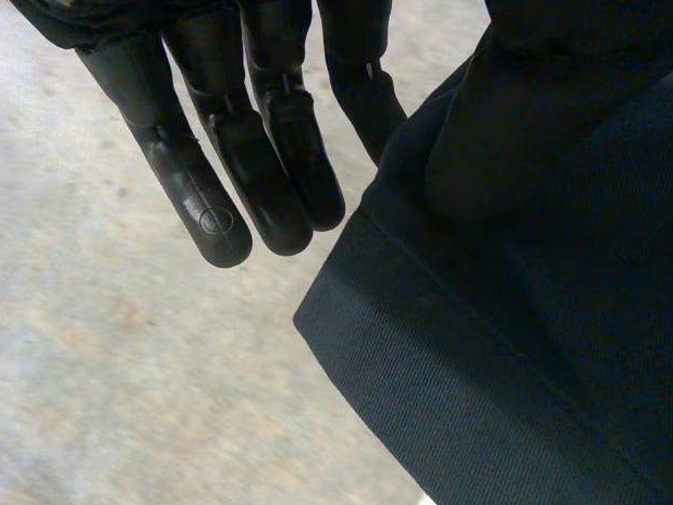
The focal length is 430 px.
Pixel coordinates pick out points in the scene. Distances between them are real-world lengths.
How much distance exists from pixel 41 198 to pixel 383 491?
1.731 feet

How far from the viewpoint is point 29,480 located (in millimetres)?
473

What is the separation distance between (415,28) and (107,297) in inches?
19.71

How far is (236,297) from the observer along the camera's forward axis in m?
0.501

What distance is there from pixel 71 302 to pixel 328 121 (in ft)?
1.218

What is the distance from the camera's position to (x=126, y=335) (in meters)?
0.492

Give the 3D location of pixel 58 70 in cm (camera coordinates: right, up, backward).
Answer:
(-33.7, 22.1, -51.7)

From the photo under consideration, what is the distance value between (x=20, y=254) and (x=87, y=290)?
3.54 inches

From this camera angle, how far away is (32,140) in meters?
0.508

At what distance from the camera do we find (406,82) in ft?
1.758

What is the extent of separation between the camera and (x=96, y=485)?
47.4 cm

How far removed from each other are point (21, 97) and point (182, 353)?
364mm

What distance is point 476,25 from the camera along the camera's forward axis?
548 mm

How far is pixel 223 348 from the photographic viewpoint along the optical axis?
49.4 centimetres

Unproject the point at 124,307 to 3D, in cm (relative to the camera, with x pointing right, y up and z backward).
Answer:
(-24.6, -6.4, -49.4)

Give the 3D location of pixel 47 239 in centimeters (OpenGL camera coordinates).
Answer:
(-33.9, 1.5, -49.8)

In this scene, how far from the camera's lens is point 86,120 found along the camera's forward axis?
0.513 metres
